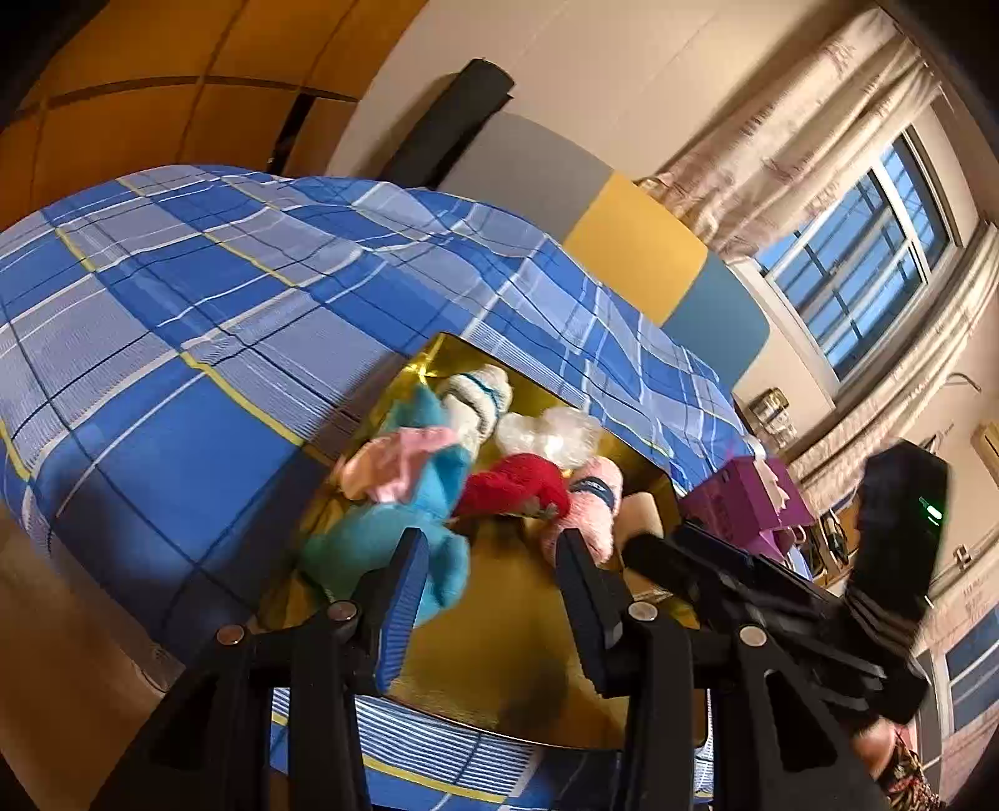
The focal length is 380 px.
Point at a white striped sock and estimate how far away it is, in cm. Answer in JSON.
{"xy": [474, 399], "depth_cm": 27.6}
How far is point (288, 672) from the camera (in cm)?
6.2
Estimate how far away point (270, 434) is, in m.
0.221
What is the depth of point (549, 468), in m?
0.258
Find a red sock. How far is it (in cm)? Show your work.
Pixel: (517, 487)
Edge pixels: (511, 455), (511, 515)
Size in the image = 515 - 455 = 60 px
Actual size ≈ 4.0 cm
Distance from the camera = focal length × actual size / size in the image = 380 × 4.0 / 60 = 25.3 cm
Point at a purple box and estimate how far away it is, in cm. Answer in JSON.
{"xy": [742, 499], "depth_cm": 27.5}
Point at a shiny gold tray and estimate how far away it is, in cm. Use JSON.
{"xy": [499, 673], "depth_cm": 19.6}
